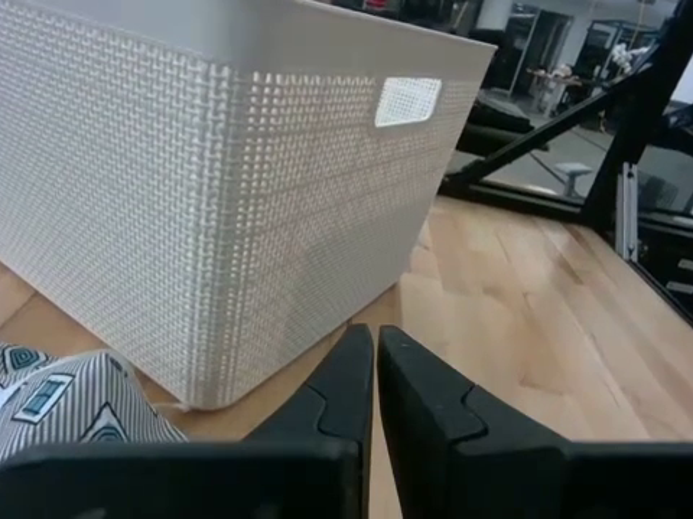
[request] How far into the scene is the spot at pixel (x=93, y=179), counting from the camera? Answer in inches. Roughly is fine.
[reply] 8
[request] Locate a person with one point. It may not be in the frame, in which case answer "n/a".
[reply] n/a
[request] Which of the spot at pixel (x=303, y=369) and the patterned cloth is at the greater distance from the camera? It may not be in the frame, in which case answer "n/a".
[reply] spot at pixel (x=303, y=369)
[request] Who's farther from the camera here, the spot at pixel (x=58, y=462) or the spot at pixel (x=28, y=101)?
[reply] spot at pixel (x=28, y=101)
